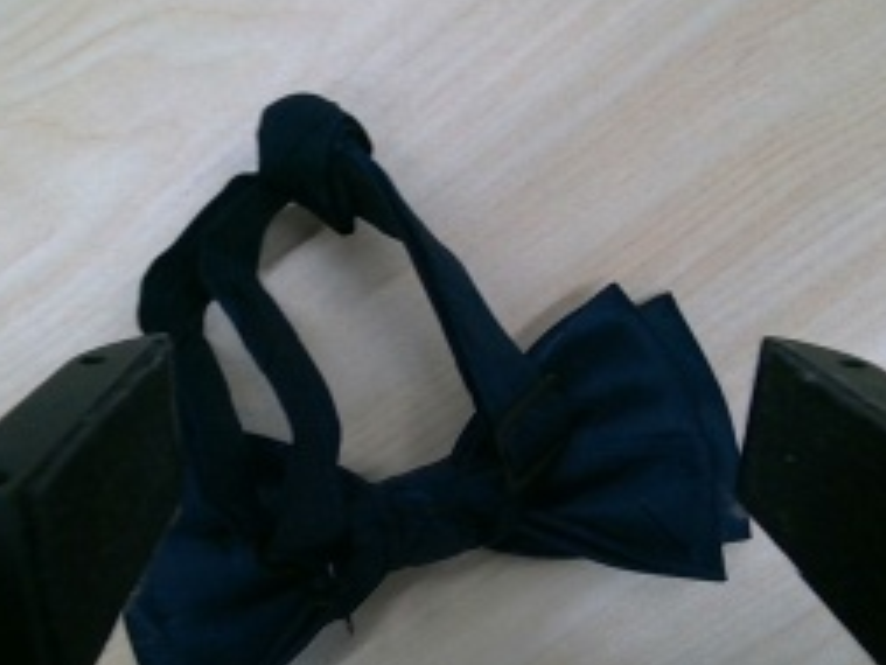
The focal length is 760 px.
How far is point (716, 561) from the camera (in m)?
0.14
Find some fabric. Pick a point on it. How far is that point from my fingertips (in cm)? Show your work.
Where the fingertips would meet: at (481, 395), depth ≈ 11.2 cm
Fabric: at (586, 470), depth ≈ 13.7 cm
Forward = object depth - fingertip depth = 13.7 - 11.2 = 2.5 cm
Right of the fingertips ≈ 2.1 cm
Down from the fingertips ≈ 1.4 cm
Distance = sqrt(forward^2 + right^2 + down^2) = sqrt(2.5^2 + 2.1^2 + 1.4^2) = 3.6 cm
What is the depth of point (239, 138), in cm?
15.5
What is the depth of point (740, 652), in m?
0.14
